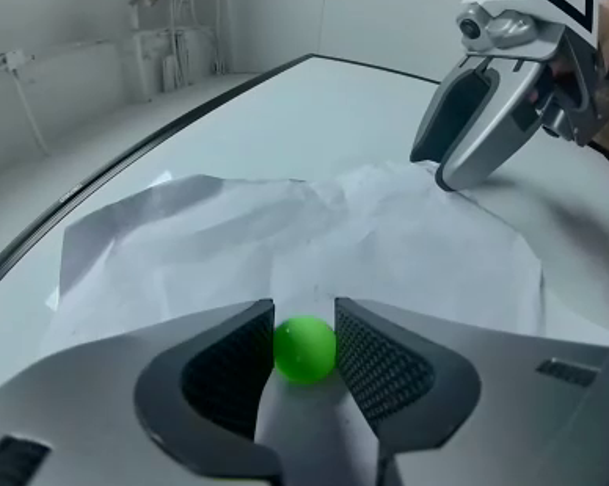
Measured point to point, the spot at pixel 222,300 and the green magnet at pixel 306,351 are 1.9 inches apart.
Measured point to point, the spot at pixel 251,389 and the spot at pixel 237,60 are 99.1 inches apart.
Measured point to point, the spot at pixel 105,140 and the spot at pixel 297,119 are 51.0 inches apart.
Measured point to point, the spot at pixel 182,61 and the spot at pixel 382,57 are 65.1 inches apart.
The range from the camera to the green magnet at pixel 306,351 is 4.6 inches.
